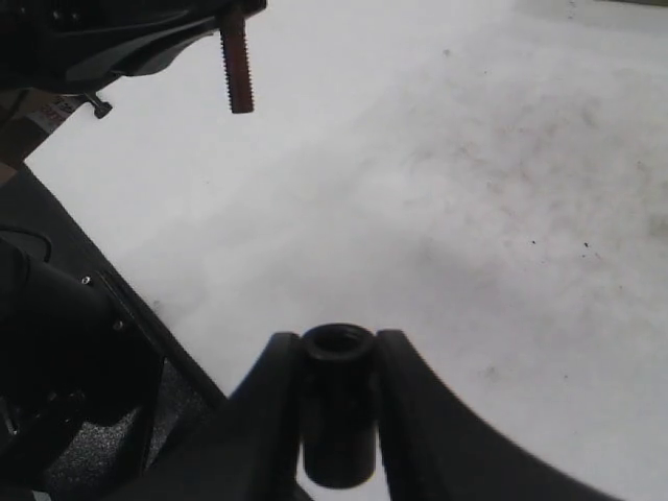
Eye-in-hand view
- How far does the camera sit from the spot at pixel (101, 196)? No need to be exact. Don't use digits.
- fifty-four centimetres
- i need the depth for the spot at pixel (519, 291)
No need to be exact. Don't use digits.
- thirty-two centimetres
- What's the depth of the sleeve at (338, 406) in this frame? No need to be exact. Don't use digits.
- eleven centimetres
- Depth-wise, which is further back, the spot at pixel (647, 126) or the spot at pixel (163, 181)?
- the spot at pixel (163, 181)
